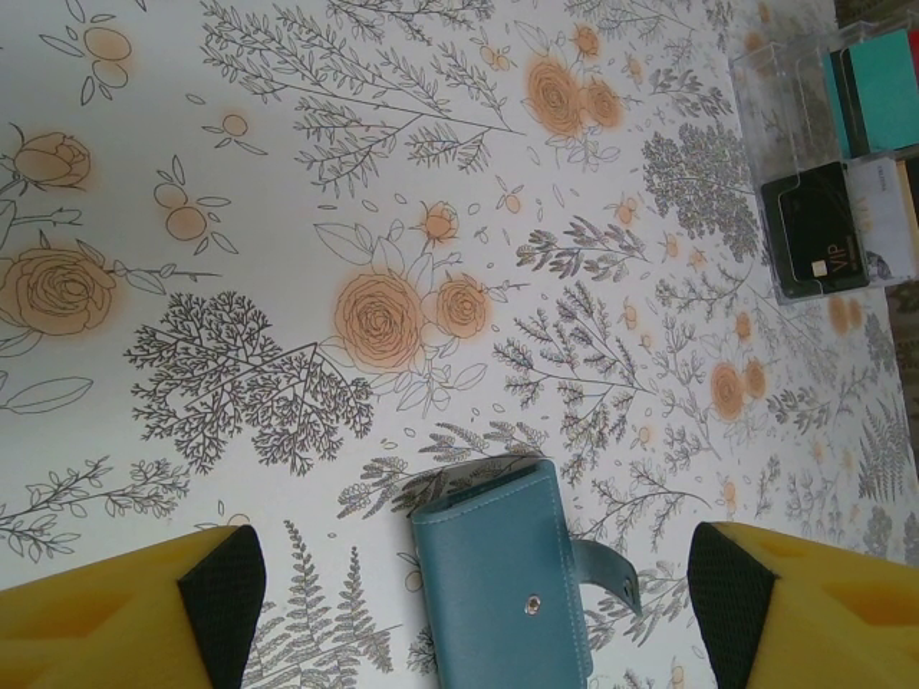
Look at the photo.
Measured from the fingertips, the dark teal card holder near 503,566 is 14.5 cm away.
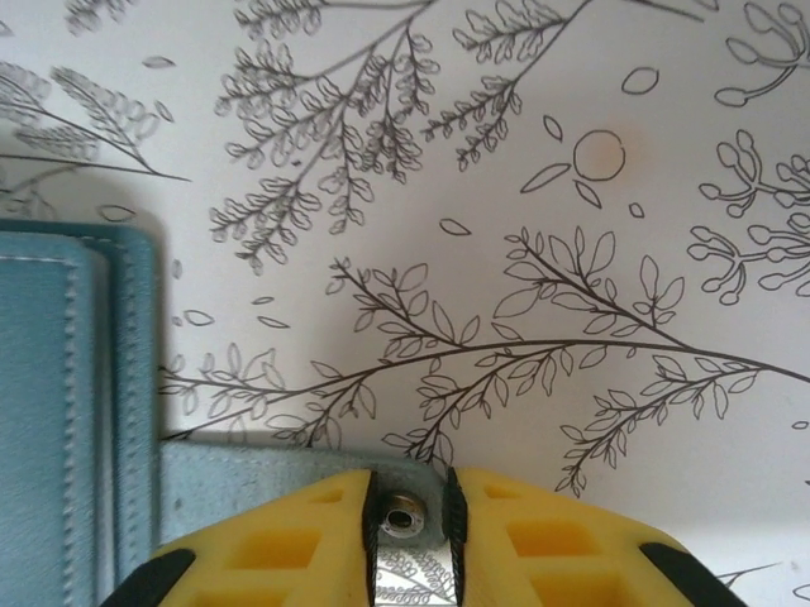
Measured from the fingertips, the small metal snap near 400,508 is 0.6 cm away.
